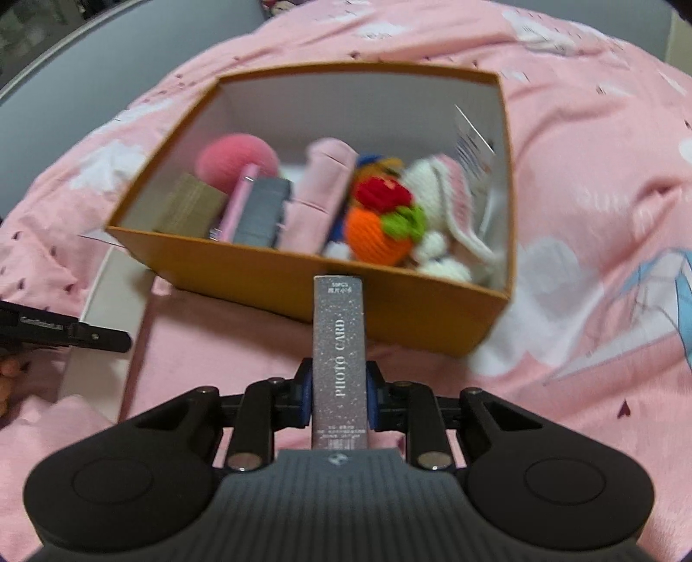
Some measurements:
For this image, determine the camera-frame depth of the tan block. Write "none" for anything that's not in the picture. About 250 mm
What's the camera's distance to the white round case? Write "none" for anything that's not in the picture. none
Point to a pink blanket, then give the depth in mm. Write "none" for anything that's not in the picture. <606, 181>, 193 mm
